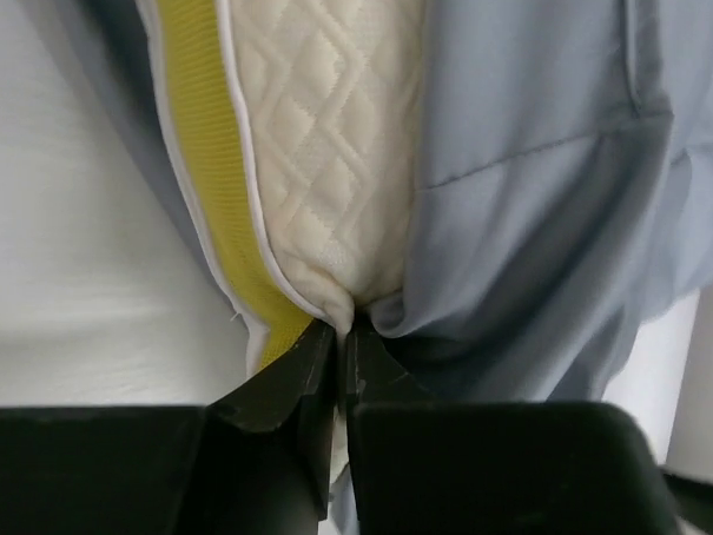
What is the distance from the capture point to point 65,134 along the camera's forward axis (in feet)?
0.46

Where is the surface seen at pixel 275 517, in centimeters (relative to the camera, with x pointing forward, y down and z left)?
(6.2, 3.4, 1.1)

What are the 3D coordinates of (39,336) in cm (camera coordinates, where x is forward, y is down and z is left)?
(14.6, 2.2, 10.1)

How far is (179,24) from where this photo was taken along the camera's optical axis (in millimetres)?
102

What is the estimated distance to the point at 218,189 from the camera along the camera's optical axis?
0.12 meters

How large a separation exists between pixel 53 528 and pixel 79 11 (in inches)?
6.16

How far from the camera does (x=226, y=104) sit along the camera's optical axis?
0.10 metres

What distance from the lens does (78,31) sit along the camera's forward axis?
138mm

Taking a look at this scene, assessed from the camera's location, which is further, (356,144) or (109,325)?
(109,325)

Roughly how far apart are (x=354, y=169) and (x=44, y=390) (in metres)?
0.12

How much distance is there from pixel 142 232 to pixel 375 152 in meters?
0.09

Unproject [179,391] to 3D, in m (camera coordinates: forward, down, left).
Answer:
(0.179, 0.049, 0.069)

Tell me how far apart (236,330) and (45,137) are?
95 mm

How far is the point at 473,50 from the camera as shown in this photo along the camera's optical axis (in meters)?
0.12

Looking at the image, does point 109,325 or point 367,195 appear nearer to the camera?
point 367,195

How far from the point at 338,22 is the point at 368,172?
0.04 metres

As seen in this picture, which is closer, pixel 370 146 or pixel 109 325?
pixel 370 146

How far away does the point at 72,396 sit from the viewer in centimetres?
15.5

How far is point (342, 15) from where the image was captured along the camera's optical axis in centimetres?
10.8

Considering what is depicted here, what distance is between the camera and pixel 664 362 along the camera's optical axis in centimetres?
60.5
